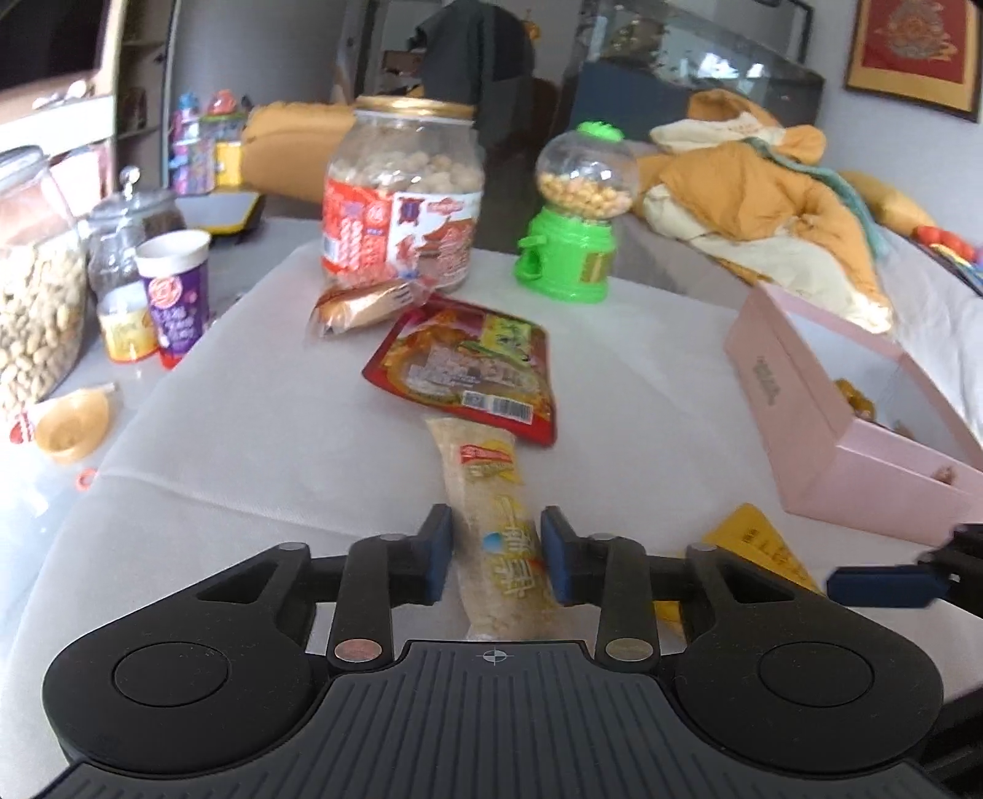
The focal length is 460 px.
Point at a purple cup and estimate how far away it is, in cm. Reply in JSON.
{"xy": [172, 262], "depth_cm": 32.6}
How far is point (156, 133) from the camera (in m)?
1.569
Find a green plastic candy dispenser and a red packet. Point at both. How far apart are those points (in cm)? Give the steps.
Green plastic candy dispenser: at (585, 170), depth ~ 32.1 cm
Red packet: at (472, 362), depth ~ 24.1 cm
Gap in the image plane ~ 18.1 cm
Depth gap = 32.1 - 24.1 = 8.0 cm
Total distance = sqrt(gap in the image plane**2 + depth gap**2) = sqrt(18.1**2 + 8.0**2) = 19.8 cm
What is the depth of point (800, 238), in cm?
77.9
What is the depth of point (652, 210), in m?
1.025
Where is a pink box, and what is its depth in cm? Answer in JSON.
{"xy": [845, 470], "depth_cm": 18.8}
